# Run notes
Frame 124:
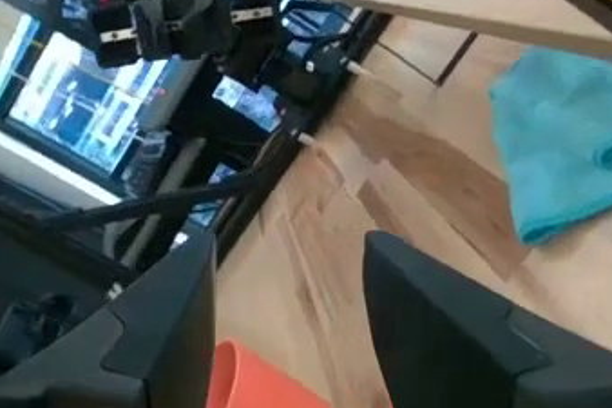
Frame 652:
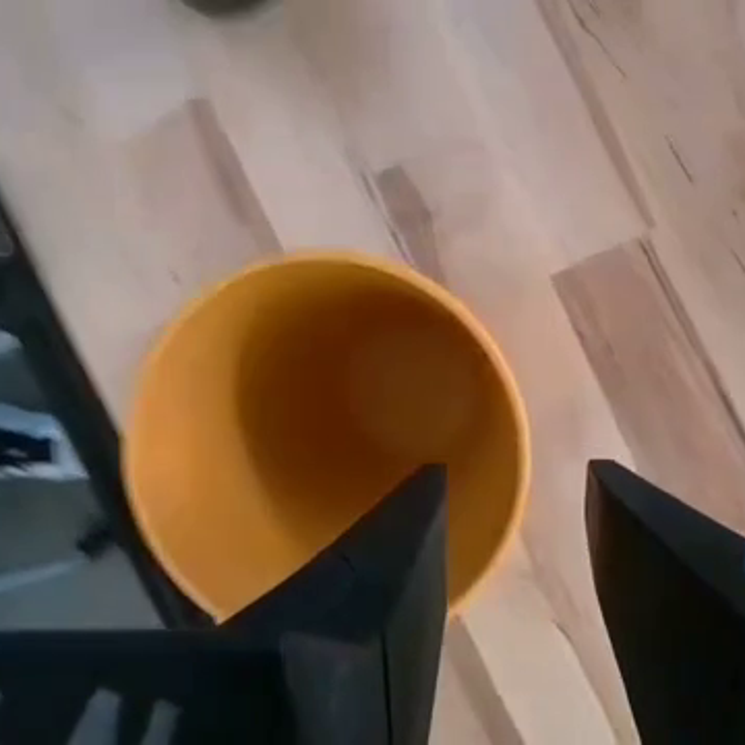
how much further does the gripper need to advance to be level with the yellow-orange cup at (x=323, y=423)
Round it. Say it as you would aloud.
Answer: Thirteen centimetres.
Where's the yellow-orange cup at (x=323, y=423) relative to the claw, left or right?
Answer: Left.
